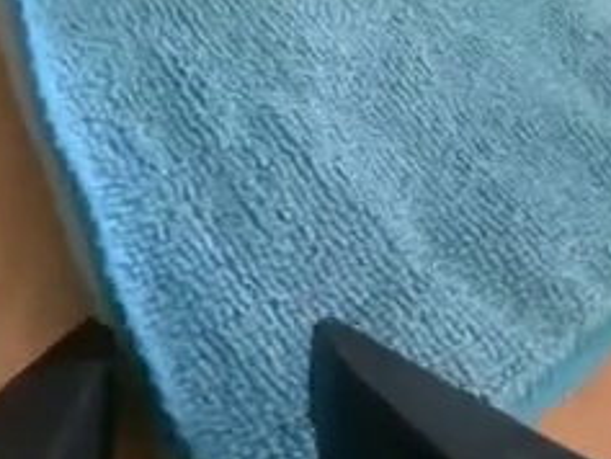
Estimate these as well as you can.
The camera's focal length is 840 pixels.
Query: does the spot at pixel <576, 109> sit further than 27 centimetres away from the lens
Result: No
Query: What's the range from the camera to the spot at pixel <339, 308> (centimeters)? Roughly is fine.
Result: 12
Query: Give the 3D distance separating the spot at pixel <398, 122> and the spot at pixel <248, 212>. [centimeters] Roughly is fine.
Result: 3
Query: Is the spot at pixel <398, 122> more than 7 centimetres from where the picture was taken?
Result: Yes
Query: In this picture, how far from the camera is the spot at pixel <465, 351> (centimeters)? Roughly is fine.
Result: 13
